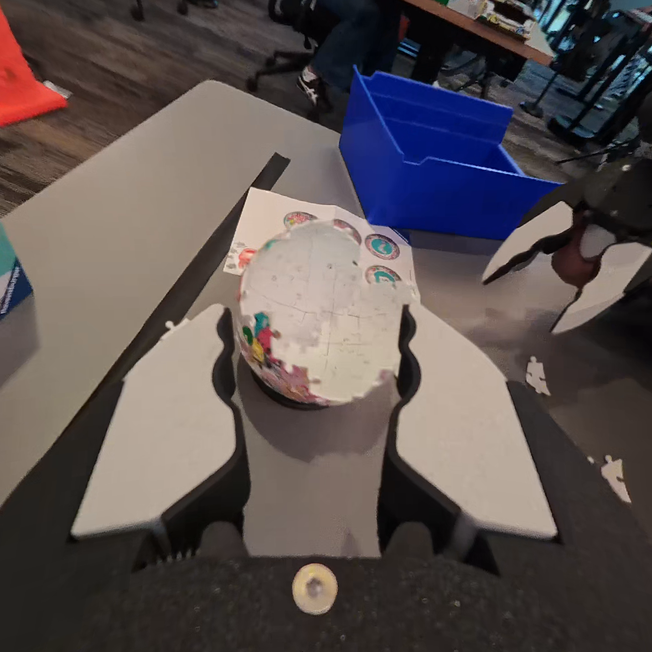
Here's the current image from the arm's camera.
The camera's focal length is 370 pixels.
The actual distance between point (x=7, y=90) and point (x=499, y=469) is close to 1961 mm.
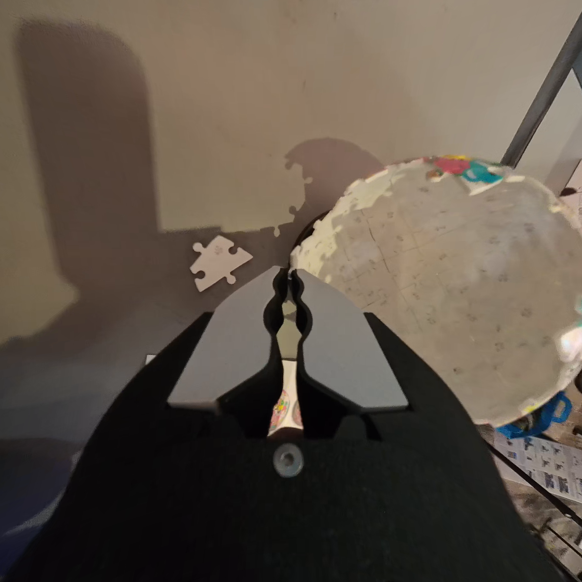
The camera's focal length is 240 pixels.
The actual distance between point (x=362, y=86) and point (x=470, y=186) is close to 116 mm.
